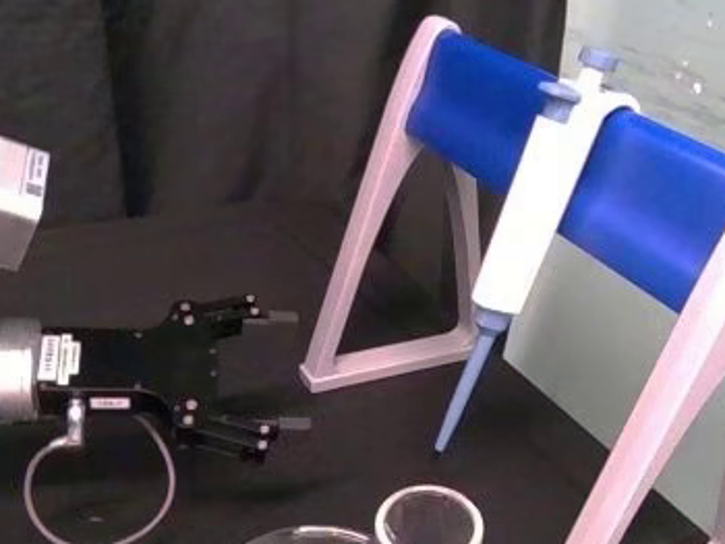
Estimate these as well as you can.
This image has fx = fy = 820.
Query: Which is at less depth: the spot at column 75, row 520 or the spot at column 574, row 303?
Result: spot at column 75, row 520
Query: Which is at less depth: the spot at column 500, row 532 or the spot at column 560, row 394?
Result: spot at column 500, row 532
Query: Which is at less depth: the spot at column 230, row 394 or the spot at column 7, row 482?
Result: spot at column 7, row 482
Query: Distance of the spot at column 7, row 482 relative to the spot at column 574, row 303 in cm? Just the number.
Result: 71.5
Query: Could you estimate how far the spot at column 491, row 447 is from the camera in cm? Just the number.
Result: 58.6
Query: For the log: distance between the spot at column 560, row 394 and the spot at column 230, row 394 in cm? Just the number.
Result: 58.3
